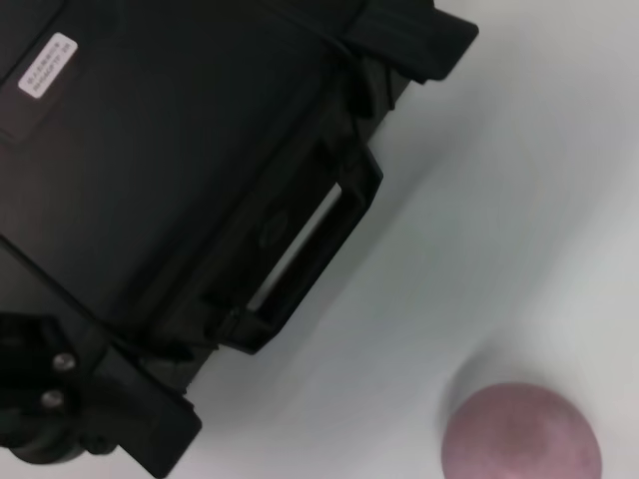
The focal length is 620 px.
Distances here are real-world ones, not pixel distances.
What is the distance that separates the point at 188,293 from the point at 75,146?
7.3 centimetres

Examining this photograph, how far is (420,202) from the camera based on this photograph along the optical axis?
32.0 cm

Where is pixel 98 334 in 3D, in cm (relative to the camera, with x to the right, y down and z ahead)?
(-7.5, 3.7, 22.9)

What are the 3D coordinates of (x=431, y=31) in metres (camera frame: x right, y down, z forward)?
(0.045, -0.070, 0.217)

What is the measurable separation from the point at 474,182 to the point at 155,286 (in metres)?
0.171

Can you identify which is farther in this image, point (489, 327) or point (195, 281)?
point (489, 327)

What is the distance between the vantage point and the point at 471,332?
1.017 feet

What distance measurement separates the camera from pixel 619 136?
30.9cm

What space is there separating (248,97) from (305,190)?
0.063 metres

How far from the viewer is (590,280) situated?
0.999 ft

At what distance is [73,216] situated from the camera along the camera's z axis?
0.787 ft

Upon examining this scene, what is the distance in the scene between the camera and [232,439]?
32.3cm

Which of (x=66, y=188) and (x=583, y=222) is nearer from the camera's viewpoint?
(x=66, y=188)

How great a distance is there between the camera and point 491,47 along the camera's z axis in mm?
323

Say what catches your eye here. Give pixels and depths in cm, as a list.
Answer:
- box (151, 150): 23.8 cm
- peach (521, 437): 24.9 cm

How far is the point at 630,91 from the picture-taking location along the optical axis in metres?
0.310

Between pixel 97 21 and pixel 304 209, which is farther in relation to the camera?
pixel 304 209

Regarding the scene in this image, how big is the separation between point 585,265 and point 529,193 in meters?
0.044
